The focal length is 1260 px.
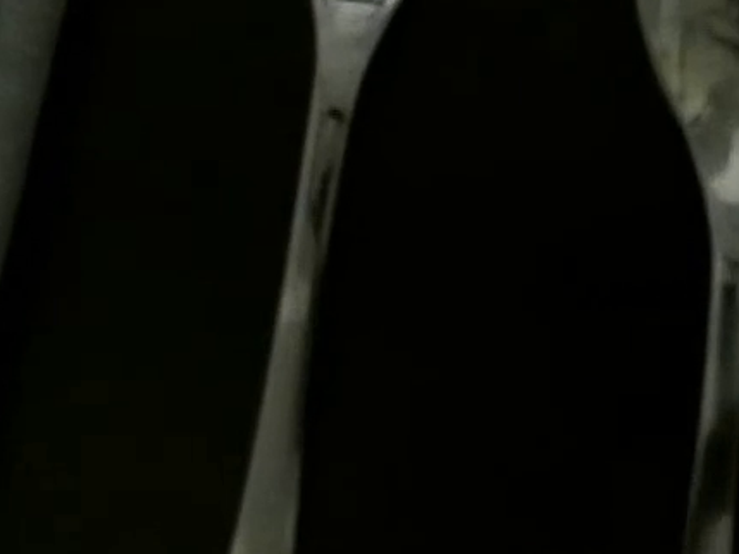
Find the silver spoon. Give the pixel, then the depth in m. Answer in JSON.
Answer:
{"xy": [726, 308], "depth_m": 0.168}

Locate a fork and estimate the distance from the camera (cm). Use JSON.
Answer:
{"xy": [293, 343], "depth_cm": 17.5}

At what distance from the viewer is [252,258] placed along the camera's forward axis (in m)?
0.176

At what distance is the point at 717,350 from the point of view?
0.168m

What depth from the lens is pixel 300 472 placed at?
0.175 meters

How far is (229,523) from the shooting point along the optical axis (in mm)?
176

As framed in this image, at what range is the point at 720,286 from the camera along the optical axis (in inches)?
6.61

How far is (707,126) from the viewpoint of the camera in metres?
0.165

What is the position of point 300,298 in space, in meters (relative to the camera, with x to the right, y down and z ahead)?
(-0.009, 0.003, 0.175)

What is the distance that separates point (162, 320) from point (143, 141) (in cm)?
2.4

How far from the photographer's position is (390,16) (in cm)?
17.3

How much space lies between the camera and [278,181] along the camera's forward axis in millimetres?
175

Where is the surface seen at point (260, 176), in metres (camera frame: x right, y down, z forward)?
(-0.014, -0.013, 0.175)

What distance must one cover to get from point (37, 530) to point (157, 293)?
36mm

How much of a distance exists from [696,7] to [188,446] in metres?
0.090

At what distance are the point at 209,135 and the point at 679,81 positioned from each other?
0.063m
